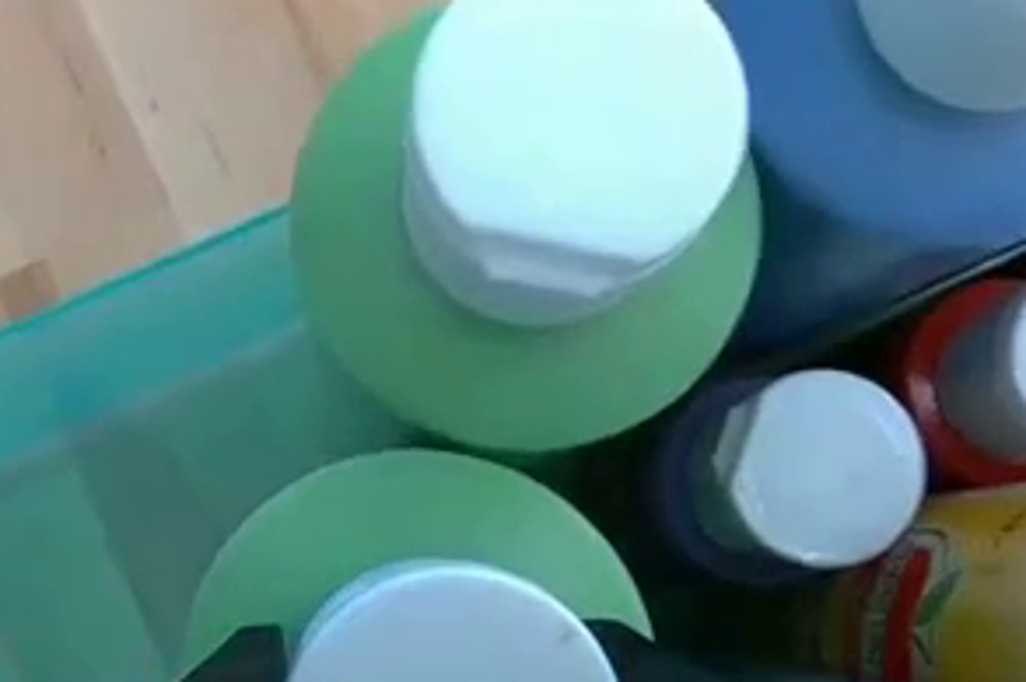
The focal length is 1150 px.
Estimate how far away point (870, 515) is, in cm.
15.2
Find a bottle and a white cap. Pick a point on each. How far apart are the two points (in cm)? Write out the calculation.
Bottle: at (520, 187), depth ≈ 8.8 cm
White cap: at (583, 96), depth ≈ 8.8 cm
Offset in the image plane ≈ 0.9 cm
Depth offset = 8.8 - 8.8 = 0.0 cm
Straight-line distance = sqrt(offset in the image plane^2 + depth offset^2) = sqrt(0.9^2 + 0.0^2) = 0.9 cm
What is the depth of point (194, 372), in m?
0.25
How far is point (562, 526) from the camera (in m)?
0.11
